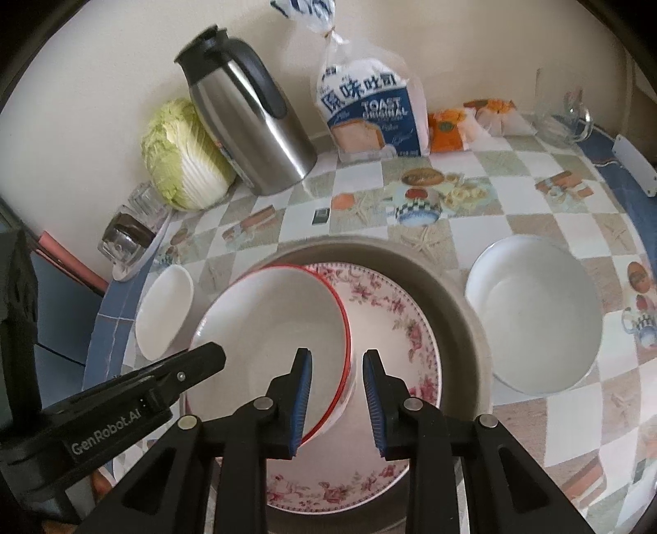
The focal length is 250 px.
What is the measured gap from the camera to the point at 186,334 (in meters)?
0.224

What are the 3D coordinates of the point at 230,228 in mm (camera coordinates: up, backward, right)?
(95, -362, -159)

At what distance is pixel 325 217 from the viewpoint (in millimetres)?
296

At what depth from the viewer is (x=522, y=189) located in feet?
0.718

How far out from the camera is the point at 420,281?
16.0 centimetres

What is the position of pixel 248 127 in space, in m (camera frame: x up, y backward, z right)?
(0.215, -0.271, -0.113)

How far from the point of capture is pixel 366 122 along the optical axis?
0.262m

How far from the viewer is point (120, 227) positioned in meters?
0.382

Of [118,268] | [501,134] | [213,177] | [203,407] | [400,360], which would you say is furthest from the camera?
[118,268]

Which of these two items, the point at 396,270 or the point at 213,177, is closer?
the point at 396,270

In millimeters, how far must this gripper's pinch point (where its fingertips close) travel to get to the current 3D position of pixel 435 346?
57

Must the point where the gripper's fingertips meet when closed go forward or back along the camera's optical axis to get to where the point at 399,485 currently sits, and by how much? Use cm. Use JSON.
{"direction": "back", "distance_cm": 2.8}

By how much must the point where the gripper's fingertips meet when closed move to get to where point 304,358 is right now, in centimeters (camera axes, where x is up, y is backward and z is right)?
(0.7, 2.5, -1.3)

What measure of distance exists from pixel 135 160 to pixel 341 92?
0.579 m

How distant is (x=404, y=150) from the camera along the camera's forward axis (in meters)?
0.291

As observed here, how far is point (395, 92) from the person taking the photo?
0.214m

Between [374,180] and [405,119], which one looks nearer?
[405,119]

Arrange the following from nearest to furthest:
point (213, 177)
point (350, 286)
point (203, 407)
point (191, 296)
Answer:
point (203, 407) → point (350, 286) → point (191, 296) → point (213, 177)

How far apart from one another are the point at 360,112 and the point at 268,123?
12.3cm

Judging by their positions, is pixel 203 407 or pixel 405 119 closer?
pixel 203 407

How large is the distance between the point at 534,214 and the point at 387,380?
0.256 meters

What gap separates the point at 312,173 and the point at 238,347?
0.289 meters

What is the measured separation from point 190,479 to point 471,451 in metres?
0.084

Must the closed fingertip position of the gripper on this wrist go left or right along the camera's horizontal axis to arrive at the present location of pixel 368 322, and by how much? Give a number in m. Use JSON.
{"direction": "right", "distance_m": 0.025}

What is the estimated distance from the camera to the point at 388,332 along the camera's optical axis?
6.76 inches

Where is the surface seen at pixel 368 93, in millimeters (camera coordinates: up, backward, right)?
(225, -223, 41)

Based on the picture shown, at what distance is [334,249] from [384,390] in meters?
0.134
